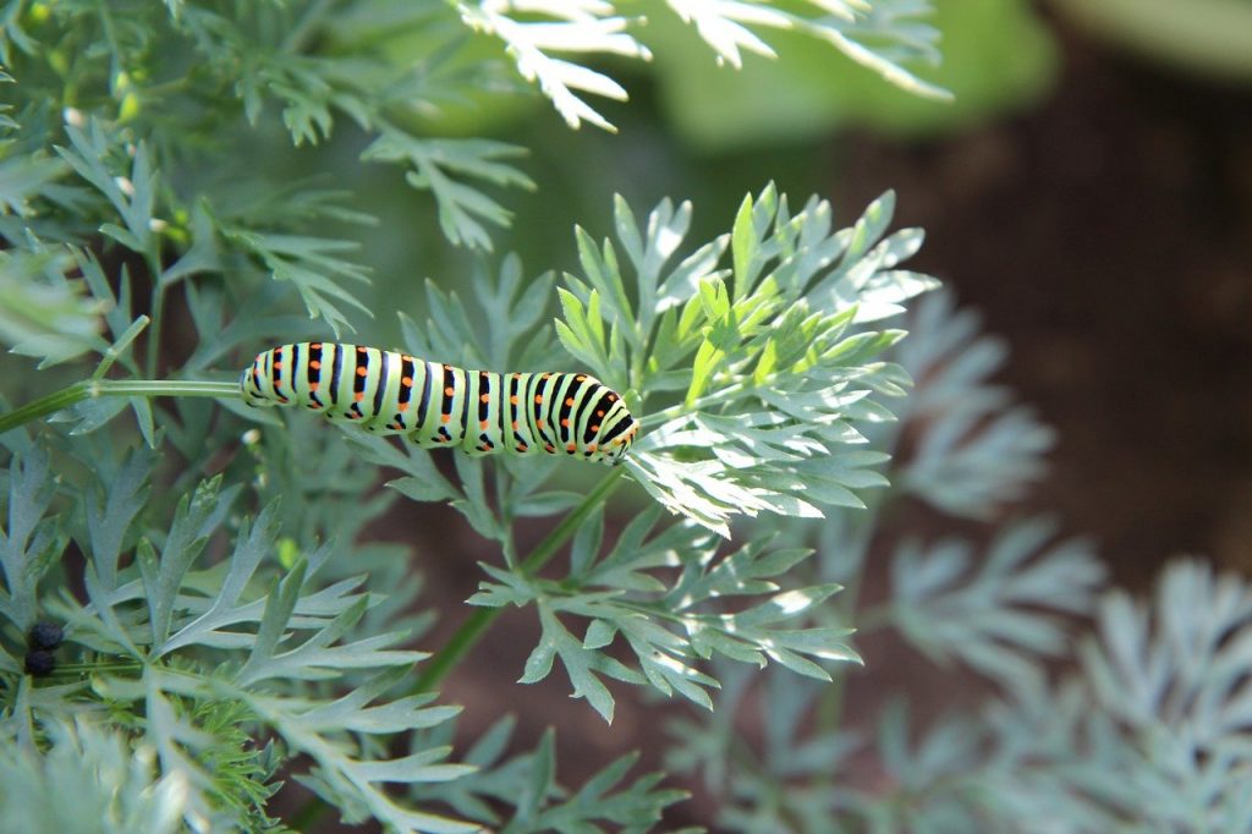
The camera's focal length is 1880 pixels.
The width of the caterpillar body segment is 0.8 cm.
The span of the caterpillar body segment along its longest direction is 4.0 cm.
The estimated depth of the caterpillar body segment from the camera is 18.9 cm.
